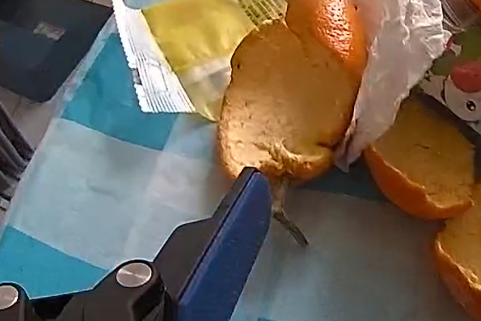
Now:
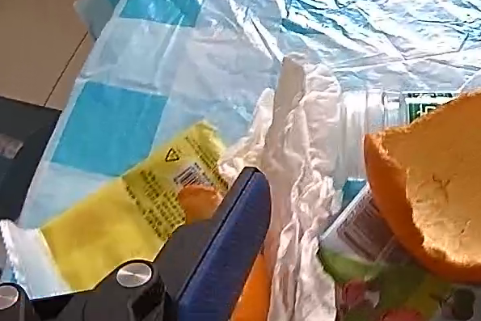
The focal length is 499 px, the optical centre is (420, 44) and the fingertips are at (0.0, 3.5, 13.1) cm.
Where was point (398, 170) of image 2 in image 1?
out of view
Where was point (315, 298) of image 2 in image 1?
[424, 12]
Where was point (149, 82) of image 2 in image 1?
out of view
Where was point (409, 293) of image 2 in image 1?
out of view
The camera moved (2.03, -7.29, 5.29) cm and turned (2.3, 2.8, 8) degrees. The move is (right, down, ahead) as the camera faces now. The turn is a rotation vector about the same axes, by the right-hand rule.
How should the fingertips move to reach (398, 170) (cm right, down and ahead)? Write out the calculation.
Same point in image 1: out of view, so can't triangulate
Depth ≈ 15.1 cm
Right of the camera = (x − centre x) × depth / focal length = (398 − 420) × 15.1 / 499 = -0.7 cm
Down from the camera = (y − centre y) × depth / focal length = (170 − 44) × 15.1 / 499 = 3.8 cm
Offset = (right, down, depth) − fingertips = (-0.7, 3.8, 15.1) − (0.0, 3.5, 13.1) = (-0.7, 0.3, 2.0) cm
Would the fingertips close on that exact spot? no
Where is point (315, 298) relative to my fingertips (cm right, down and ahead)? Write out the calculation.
Same point in image 1: (424, 12)
Lens distortion: too large to triangulate
Depth ≈ 12.2 cm
Right of the camera ≈ -2.9 cm
Down from the camera ≈ 7.0 cm
Offset = (right, down, depth) − fingertips = (-2.9, 7.0, 12.2) − (0.0, 3.5, 13.1) = (-2.9, 3.5, -0.9) cm
Would the fingertips close on that exact spot? no
